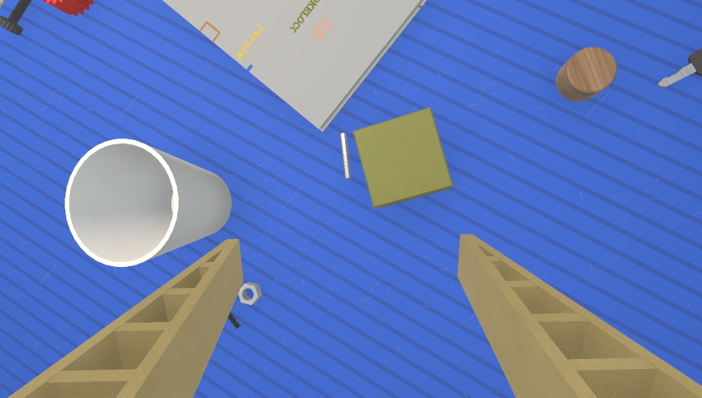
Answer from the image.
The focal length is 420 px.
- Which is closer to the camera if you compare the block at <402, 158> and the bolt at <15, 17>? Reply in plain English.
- The block, by the look of it.
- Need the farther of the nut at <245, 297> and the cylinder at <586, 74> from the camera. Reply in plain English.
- The farther one is the nut.
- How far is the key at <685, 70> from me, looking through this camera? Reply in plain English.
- It's about 11.6 in away.
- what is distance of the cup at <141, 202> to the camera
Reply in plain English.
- It's 13.0 in away.
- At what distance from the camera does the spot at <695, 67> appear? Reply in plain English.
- About 11.5 in.
